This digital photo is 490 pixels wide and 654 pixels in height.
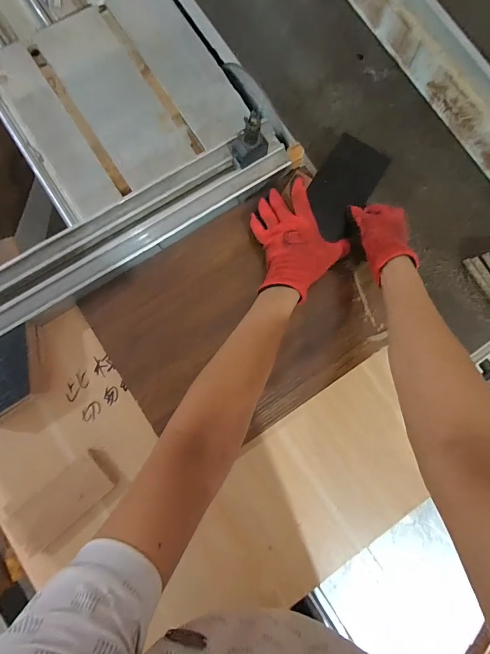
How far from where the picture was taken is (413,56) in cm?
60.7

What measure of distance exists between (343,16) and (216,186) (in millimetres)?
462

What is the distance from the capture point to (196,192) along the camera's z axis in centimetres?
52.5

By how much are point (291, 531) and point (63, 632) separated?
0.365m

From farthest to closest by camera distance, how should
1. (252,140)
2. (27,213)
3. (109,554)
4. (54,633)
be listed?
(27,213) > (252,140) > (109,554) > (54,633)

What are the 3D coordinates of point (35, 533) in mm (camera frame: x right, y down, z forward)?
(-301, 296, 483)

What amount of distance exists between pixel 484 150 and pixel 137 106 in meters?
0.619

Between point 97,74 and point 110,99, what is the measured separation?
2.19 inches

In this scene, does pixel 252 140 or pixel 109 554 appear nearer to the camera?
pixel 109 554

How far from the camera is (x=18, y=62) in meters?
0.582

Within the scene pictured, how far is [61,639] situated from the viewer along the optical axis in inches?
8.10

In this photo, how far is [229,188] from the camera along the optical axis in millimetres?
531

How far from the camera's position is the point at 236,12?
0.658 meters

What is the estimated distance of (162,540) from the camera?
0.865ft

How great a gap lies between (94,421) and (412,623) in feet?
1.864

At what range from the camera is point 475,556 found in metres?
0.254

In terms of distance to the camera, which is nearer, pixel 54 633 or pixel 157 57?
pixel 54 633

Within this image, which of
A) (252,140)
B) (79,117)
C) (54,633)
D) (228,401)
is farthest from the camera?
(79,117)

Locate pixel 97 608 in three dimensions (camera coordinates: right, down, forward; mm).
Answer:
(-95, 182, 218)

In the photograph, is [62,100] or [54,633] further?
[62,100]

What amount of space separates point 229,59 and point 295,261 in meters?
0.433

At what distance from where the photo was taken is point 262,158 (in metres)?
0.521

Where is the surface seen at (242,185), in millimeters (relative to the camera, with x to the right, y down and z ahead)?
(-4, -225, 533)
